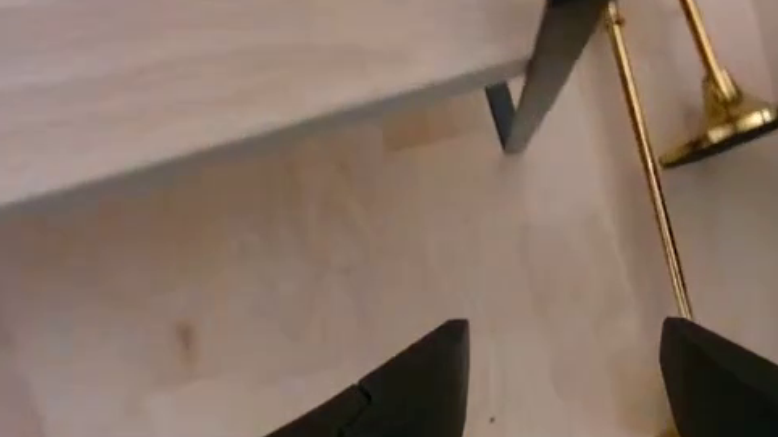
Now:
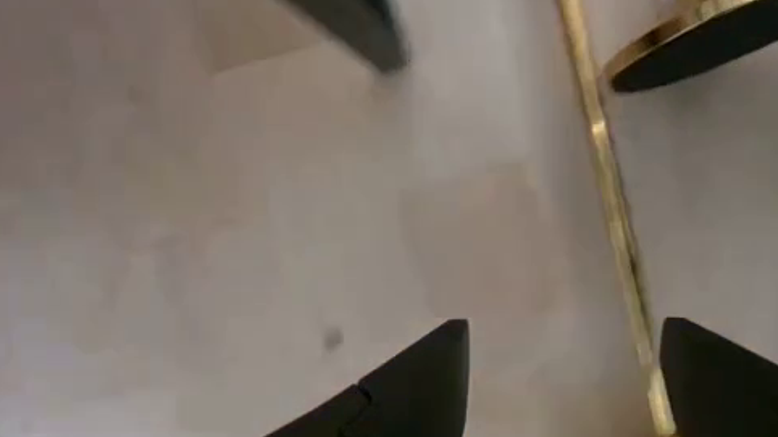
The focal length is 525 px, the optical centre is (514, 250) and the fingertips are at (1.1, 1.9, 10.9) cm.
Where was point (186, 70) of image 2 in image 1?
[374, 150]
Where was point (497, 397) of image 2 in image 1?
[579, 377]
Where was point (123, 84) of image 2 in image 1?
[331, 158]
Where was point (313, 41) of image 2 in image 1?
[465, 131]
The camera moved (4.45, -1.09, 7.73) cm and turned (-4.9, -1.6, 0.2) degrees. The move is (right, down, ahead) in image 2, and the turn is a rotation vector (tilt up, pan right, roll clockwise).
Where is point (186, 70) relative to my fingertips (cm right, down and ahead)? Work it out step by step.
Match in image 1: (374, 150)
Lens distortion: small
With the camera's turn undone = (374, 150) rotated by (4.9, 1.6, -0.2) degrees = (387, 104)
Parallax in x = 387 - 186 = 201 px
Pixels from centre = 387 - 514 = -127 px
Depth = (focal length × move right - pixels from centre × move ahead) / parallax = (525 × 4.45 - (-127) × 7.73) / 201 = (2336.25 - (-981.71)) / 201 = 3317.96 / 201 = 16.5 cm
Right of the camera = (x - centre x) × depth / focal length = (186 - 514) × 16.5 / 525 = -10.3 cm
Down from the camera = (y - centre y) × depth / focal length = (70 - 250) × 16.5 / 525 = -5.7 cm
Offset = (right, down, depth) - fingertips = (-10.3, -5.7, 16.5) - (1.1, 1.9, 10.9) = (-11.4, -7.6, 5.6) cm
Between the fingers? no
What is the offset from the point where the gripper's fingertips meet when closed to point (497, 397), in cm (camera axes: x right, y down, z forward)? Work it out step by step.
Match in image 1: (579, 377)
Lens distortion: small
With the camera's turn undone = (579, 377) rotated by (4.9, 1.6, -0.2) degrees = (593, 330)
Parallax in x = 593 - 497 = 96 px
Pixels from centre = 593 - 514 = 79 px
Depth = (focal length × move right - pixels from centre × move ahead) / parallax = (525 × 4.45 - 79 × 7.73) / 96 = (2336.25 - 610.67) / 96 = 1725.58 / 96 = 18.0 cm
Right of the camera = (x - centre x) × depth / focal length = (497 - 514) × 18.0 / 525 = -0.6 cm
Down from the camera = (y - centre y) × depth / focal length = (397 - 250) × 18.0 / 525 = 5.0 cm
Offset = (right, down, depth) - fingertips = (-0.6, 5.0, 18.0) - (1.1, 1.9, 10.9) = (-1.7, 3.1, 7.1) cm
Between the fingers? no
